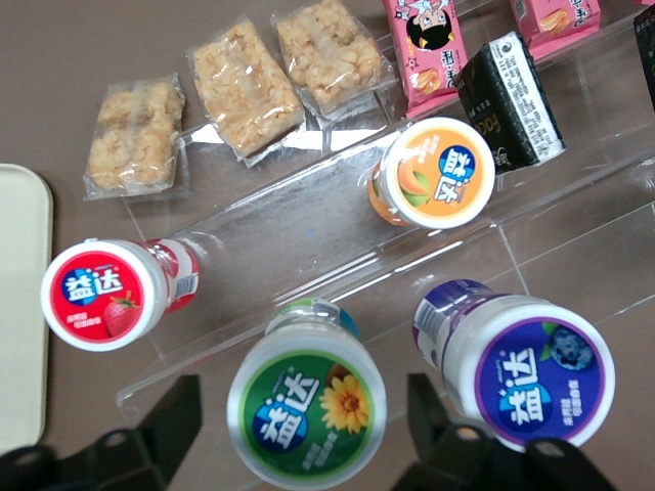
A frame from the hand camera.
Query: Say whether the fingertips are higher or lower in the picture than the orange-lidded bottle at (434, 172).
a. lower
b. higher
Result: a.
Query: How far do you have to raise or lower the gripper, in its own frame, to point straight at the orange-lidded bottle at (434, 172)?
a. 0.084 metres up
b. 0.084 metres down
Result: a.
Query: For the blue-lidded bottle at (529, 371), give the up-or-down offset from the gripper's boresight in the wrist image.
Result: 0.014 metres up.
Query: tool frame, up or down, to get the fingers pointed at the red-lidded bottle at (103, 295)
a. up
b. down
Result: a.
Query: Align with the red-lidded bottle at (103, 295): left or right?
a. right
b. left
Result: b.
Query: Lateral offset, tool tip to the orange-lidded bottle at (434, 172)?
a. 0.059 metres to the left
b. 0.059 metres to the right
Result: b.
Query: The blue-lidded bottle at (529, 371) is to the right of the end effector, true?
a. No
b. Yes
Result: b.
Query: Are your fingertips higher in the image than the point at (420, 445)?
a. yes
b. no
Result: a.
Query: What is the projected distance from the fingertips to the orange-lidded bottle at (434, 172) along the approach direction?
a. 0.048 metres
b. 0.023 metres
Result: a.
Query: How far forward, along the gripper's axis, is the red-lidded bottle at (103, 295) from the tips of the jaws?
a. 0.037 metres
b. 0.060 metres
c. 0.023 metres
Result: a.
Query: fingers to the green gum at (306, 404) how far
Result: 0.023 metres.
